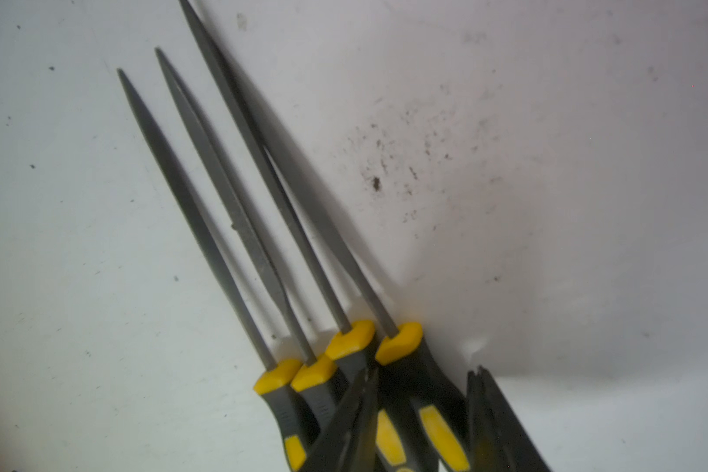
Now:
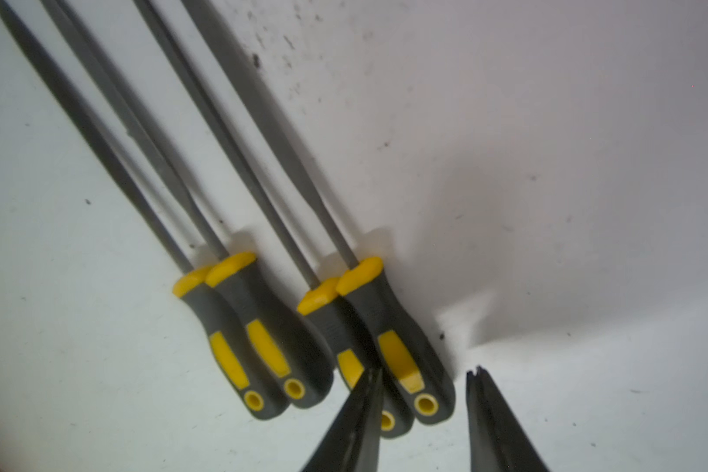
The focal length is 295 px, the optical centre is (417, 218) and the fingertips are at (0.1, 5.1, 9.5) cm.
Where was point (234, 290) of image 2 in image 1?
[318, 397]
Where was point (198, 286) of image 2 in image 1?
[282, 387]
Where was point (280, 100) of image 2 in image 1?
[386, 219]
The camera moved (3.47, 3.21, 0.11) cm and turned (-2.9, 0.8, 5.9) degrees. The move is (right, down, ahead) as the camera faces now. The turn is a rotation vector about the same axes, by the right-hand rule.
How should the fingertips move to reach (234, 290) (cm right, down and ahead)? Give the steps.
Same point in image 1: (318, 397)
Lens distortion: small
Corrected for the turn = (318, 397) rotated by (2.9, -0.8, -5.9) degrees = (334, 387)
Parallax in x = 334 − 234 = 100 px
Pixels from centre = 334 − 417 = -83 px
Depth = (focal length × move right − pixels from centre × move ahead) / parallax = (295 × 3.47 − (-83) × 0.11) / 100 = (1023.65 − (-9.13)) / 100 = 1032.78 / 100 = 10.3 cm
Right of the camera = (x − centre x) × depth / focal length = (234 − 417) × 10.3 / 295 = -6.4 cm
Down from the camera = (y − centre y) × depth / focal length = (290 − 218) × 10.3 / 295 = 2.5 cm
From the fingertips = (right, down, depth) − fingertips = (-6.4, 2.5, 10.3) − (0.1, 5.1, 9.5) = (-6.5, -2.6, 0.8) cm
Would closing now pinch that exact spot? no
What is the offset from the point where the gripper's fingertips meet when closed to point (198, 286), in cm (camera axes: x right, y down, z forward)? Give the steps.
Same point in image 1: (282, 387)
Lens distortion: small
Corrected for the turn = (282, 387) rotated by (2.9, -0.8, -5.9) degrees = (298, 381)
Parallax in x = 298 − 198 = 100 px
Pixels from centre = 298 − 417 = -119 px
Depth = (focal length × move right − pixels from centre × move ahead) / parallax = (295 × 3.47 − (-119) × 0.11) / 100 = (1023.65 − (-13.09)) / 100 = 1036.74 / 100 = 10.4 cm
Right of the camera ≈ -7.8 cm
Down from the camera ≈ 2.2 cm
From the fingertips = (right, down, depth) − fingertips = (-7.8, 2.2, 10.4) − (0.1, 5.1, 9.5) = (-7.9, -2.9, 0.9) cm
Would closing now pinch that exact spot? no
